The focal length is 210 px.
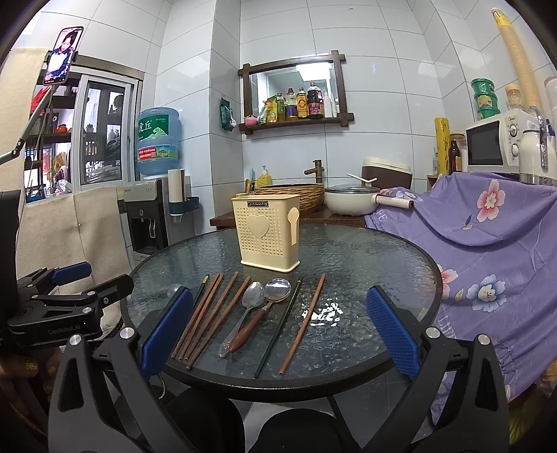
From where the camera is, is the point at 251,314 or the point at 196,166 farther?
the point at 196,166

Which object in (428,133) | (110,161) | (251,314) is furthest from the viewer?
(428,133)

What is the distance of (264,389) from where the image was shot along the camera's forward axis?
16.6 centimetres

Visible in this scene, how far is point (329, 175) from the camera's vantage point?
1.340m

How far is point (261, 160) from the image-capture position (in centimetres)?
144.8

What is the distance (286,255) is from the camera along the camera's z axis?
43.7 cm

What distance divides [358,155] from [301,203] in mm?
572

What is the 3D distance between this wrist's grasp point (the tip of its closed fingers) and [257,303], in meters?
0.212

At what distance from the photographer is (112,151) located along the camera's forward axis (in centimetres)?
98.2

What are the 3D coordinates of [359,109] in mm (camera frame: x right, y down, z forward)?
(529, -747, 1179)

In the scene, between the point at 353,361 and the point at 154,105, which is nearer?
the point at 353,361

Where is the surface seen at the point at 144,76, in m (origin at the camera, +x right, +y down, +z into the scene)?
(-0.930, -1.032, 1.001)

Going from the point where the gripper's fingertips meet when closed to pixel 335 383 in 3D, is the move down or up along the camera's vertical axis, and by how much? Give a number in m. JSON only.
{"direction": "down", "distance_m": 0.123}

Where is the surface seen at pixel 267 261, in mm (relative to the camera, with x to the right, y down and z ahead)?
(-24, 78, 461)

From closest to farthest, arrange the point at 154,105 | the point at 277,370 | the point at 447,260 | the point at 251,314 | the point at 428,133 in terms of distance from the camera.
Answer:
the point at 277,370, the point at 251,314, the point at 447,260, the point at 428,133, the point at 154,105

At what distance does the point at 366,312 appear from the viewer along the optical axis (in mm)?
283

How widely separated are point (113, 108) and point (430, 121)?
2072 millimetres

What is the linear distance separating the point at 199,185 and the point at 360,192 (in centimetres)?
87.2

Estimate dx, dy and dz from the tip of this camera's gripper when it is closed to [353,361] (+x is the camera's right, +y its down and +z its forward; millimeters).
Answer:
(83, 115, 65)

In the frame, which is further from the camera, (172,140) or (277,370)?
(172,140)

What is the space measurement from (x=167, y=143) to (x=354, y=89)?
1211 mm

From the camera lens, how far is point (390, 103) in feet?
3.614

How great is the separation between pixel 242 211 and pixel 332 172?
101.8 centimetres

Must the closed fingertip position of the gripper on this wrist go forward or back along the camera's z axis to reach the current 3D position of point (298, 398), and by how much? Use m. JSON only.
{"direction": "forward", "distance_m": 0.035}

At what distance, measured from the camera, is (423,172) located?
1145 mm

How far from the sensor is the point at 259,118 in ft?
4.256

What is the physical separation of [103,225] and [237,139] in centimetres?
102.8
